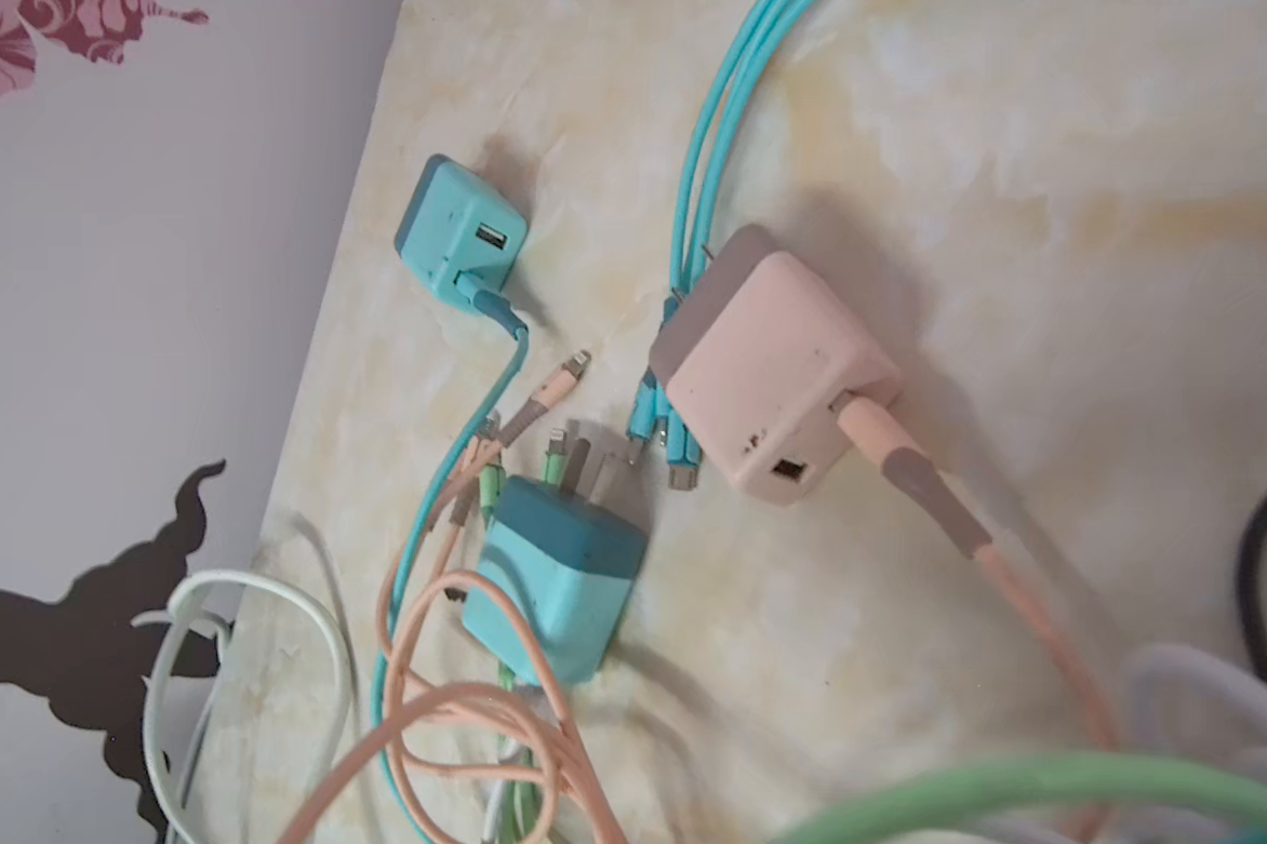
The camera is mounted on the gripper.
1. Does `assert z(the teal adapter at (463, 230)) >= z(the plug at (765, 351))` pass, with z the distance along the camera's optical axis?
yes
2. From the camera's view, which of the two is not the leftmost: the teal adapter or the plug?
the plug
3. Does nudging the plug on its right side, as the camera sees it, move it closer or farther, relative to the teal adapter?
closer
